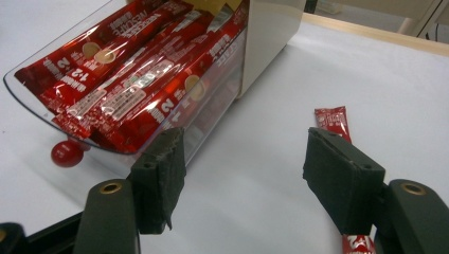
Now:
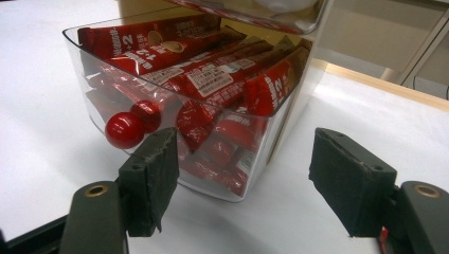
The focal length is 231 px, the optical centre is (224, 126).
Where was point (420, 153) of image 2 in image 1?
[380, 86]
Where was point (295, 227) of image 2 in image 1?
[262, 137]
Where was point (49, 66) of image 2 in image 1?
hidden
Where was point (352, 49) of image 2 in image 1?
[364, 0]
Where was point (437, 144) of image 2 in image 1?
[399, 77]
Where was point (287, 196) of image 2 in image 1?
[258, 119]
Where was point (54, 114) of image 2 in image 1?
hidden
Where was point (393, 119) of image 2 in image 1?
[364, 60]
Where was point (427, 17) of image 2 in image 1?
out of view
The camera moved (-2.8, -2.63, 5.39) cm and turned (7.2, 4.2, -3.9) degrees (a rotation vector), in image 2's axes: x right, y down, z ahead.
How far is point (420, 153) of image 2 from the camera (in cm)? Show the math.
Same point in image 1: (380, 86)
Lens distortion: small
Without the rotation = (380, 86) rotated by (-7.2, -4.2, 3.9) degrees = (356, 126)
Shift in x = 356 - 420 = -64 px
Pixels from centre = 356 - 224 = 132 px
Depth = (focal length × move right - pixels from centre × move ahead) / shift = (231 × (-2.8) - 132 × 5.39) / (-64) = (-646.8 - 711.48) / (-64) = -1358.28 / (-64) = 21.2 cm
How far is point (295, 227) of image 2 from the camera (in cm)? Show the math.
Same point in image 1: (262, 137)
Lens distortion: small
Without the rotation = (262, 137) rotated by (-7.2, -4.2, 3.9) degrees = (243, 168)
Shift in y = 168 - 227 = -59 px
Pixels from centre = 168 - 126 = 42 px
Depth = (focal length × move down - pixels from centre × move ahead) / shift = (231 × (-2.63) - 42 × 5.39) / (-59) = (-607.53 - 226.38) / (-59) = -833.91 / (-59) = 14.1 cm
